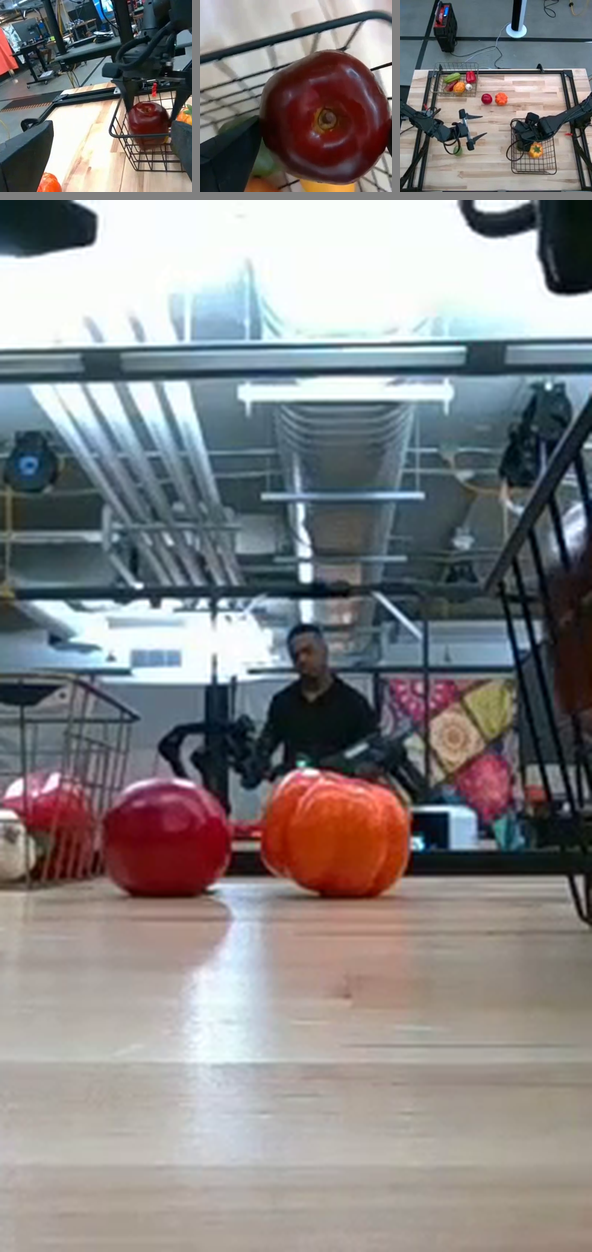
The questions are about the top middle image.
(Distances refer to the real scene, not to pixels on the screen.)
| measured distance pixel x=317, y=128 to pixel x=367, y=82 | 3 cm |
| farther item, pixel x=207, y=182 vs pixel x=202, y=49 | Pixel x=202, y=49 |
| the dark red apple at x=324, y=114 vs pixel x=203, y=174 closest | Pixel x=203, y=174 |
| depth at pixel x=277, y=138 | 9 cm |
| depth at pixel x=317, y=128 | 8 cm |
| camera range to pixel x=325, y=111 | 8 cm |
